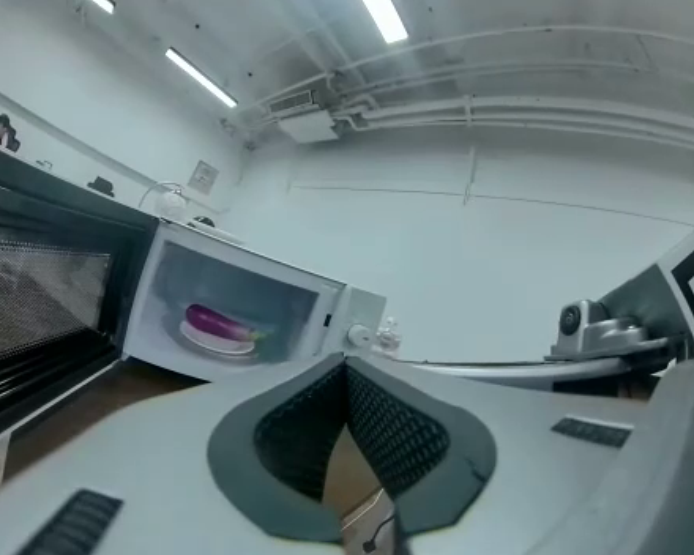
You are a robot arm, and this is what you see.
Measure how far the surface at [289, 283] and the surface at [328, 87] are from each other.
3.0 meters
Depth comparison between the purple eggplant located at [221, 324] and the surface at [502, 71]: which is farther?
the surface at [502, 71]
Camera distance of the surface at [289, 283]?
0.4 meters
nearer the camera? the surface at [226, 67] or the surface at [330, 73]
the surface at [330, 73]
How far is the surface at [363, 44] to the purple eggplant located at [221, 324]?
3.0 meters
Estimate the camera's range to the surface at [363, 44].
1.8 meters
